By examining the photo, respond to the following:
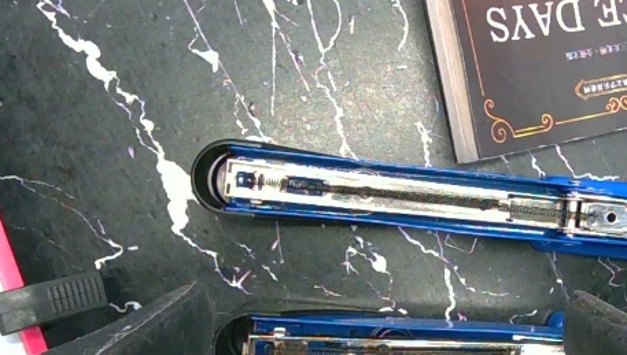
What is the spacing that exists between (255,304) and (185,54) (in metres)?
0.101

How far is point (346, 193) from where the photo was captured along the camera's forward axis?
0.217 m

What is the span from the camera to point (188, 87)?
0.240 metres

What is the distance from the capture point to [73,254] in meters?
0.236

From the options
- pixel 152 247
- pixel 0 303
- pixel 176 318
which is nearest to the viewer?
pixel 176 318

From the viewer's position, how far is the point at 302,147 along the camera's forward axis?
0.241 meters

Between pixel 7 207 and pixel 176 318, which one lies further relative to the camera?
pixel 7 207

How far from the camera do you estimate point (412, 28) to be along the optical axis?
245mm

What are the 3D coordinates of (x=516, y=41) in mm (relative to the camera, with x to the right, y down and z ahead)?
(80, -53, 230)

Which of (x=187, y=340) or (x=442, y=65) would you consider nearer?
(x=187, y=340)

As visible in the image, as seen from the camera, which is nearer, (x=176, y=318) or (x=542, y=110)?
(x=176, y=318)

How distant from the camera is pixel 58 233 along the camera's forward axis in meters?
0.236

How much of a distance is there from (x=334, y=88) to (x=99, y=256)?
0.366ft

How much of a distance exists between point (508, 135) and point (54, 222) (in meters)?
0.175

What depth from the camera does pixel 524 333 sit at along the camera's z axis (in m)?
0.219

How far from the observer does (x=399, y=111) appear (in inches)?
9.58

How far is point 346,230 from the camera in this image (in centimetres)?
24.1

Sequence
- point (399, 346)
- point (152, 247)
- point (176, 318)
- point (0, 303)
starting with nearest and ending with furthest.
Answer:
point (176, 318)
point (0, 303)
point (399, 346)
point (152, 247)

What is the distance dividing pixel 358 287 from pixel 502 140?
0.082 m

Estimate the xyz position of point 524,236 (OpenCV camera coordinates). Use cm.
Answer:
(8.4, 2.3, 22.6)

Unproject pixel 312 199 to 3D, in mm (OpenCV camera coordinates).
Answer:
(0, 8, 217)

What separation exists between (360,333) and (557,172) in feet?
0.361

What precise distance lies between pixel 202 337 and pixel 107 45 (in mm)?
136
